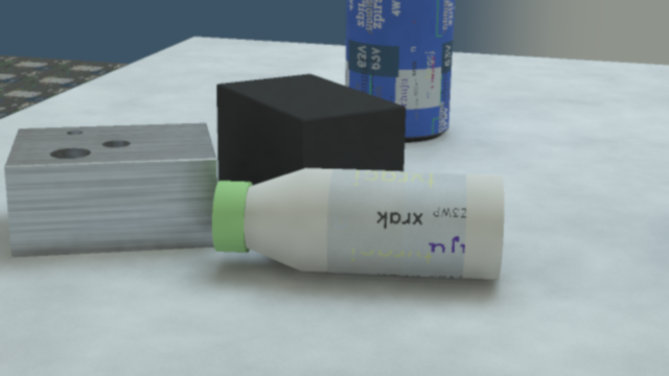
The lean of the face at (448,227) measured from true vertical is 17°.
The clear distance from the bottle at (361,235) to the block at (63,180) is 0.7 cm.
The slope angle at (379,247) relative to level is 82°.
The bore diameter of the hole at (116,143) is 1.3 cm.
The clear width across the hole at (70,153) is 1.8 cm.
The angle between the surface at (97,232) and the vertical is 0°.
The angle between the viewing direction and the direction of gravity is 72°.
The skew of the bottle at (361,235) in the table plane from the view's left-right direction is 5°.
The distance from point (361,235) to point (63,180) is 13.2 cm.
